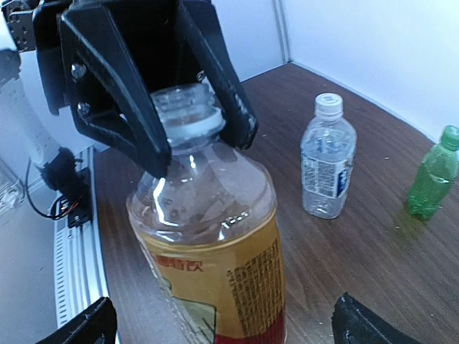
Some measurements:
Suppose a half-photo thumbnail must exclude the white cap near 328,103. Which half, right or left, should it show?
left
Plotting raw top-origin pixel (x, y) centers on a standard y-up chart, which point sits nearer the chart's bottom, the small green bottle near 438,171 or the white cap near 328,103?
the white cap
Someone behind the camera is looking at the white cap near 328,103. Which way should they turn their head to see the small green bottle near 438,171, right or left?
right
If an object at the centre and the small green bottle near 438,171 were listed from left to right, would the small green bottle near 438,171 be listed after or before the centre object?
after
